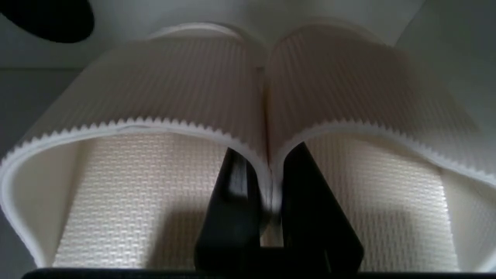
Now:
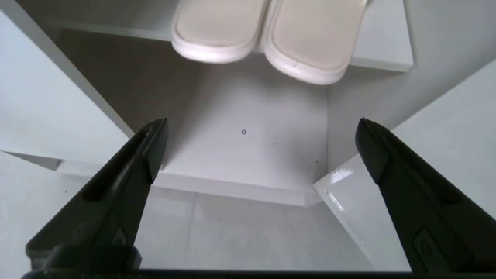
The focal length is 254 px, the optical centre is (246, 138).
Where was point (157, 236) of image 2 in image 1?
out of view
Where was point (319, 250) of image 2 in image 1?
out of view
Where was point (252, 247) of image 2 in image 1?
out of view
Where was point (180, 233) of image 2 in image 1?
out of view
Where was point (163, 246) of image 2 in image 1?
out of view
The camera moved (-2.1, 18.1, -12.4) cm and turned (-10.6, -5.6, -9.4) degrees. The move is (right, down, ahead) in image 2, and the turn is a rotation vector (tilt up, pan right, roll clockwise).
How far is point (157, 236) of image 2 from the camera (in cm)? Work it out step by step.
Match in image 1: out of view, so can't triangulate
Depth ~ 48.2 cm
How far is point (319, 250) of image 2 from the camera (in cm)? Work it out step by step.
Match in image 1: out of view, so can't triangulate
Depth ~ 46.8 cm
